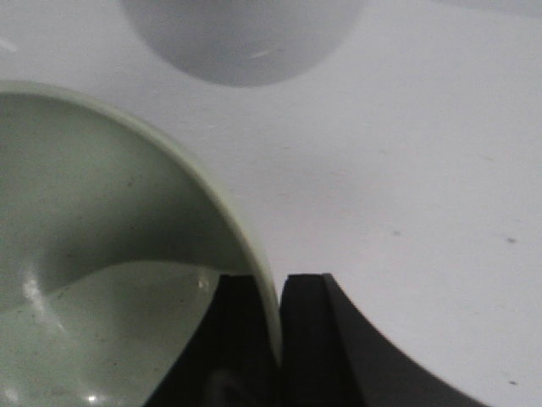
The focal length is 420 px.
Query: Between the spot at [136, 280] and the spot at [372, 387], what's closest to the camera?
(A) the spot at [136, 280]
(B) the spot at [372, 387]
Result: B
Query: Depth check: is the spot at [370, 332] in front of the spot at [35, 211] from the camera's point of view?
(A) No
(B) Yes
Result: B
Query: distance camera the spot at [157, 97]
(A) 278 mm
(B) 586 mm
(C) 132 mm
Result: A
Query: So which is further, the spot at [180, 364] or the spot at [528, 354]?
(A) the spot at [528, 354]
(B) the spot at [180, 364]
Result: A
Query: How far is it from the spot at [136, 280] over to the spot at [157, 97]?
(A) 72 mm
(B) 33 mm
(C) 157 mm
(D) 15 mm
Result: C
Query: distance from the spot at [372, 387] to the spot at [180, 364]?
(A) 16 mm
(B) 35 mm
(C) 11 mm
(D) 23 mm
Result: B
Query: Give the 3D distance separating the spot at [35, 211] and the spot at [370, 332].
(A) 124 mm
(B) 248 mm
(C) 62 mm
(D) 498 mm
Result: A
